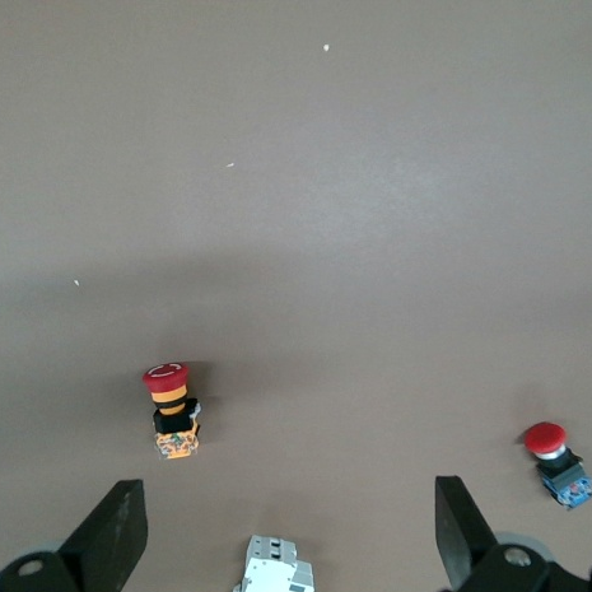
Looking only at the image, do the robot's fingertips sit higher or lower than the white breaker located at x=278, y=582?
Higher.

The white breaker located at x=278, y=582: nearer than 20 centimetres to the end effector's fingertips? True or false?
False.

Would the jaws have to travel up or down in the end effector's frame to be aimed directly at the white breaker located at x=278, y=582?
Down.

